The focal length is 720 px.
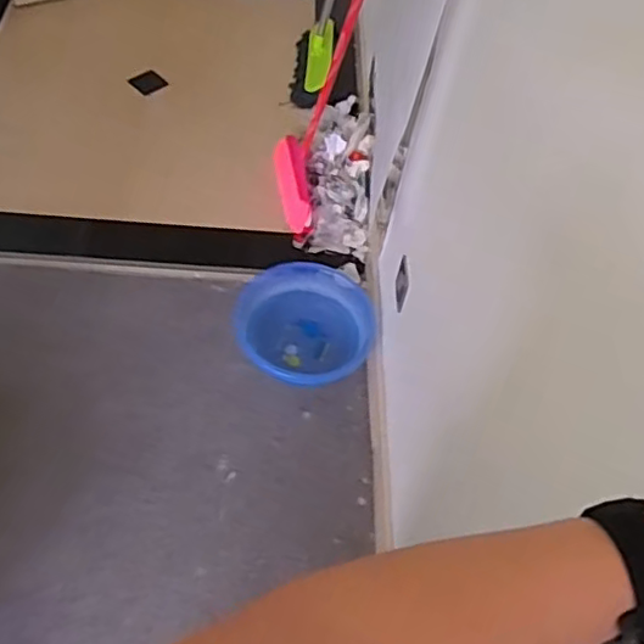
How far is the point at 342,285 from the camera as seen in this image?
1.762m

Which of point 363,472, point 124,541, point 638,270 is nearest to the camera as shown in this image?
point 638,270

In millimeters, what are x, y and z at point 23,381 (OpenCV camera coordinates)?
(-707, 142, 1693)

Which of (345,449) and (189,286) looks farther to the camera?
(189,286)

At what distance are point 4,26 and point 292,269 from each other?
149.9cm

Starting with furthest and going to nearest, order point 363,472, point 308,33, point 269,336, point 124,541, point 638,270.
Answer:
point 308,33, point 269,336, point 363,472, point 124,541, point 638,270

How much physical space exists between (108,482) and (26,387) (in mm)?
416

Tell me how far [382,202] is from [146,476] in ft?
2.776

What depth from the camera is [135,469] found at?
1.449 metres

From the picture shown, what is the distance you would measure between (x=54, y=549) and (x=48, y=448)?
0.796 ft

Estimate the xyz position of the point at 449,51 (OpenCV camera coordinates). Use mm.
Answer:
(212, -449, 1205)

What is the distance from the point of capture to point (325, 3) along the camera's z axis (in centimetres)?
230.2

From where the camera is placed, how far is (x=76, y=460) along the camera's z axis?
1.497m

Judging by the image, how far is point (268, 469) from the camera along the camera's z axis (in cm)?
154.4

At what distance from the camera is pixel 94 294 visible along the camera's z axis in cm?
175.8

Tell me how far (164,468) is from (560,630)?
48.07 inches

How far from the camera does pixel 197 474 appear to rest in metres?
1.483

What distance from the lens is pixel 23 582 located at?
1.349 meters

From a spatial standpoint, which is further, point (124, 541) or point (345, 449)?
point (345, 449)

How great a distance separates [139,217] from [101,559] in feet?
3.646

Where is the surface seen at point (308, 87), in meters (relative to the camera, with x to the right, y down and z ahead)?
(-0.044, -0.756, 2.323)

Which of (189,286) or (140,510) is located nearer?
(140,510)

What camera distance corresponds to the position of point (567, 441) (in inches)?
32.83
